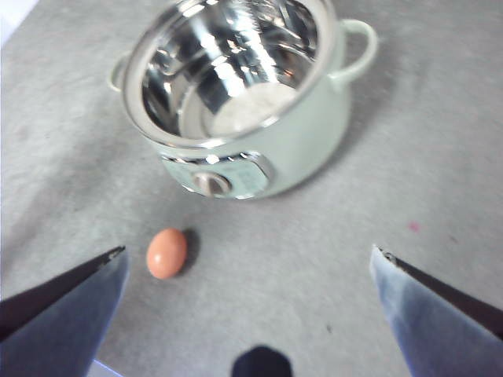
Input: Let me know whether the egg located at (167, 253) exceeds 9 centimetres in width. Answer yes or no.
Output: No
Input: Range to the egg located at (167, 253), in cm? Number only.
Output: 40.1
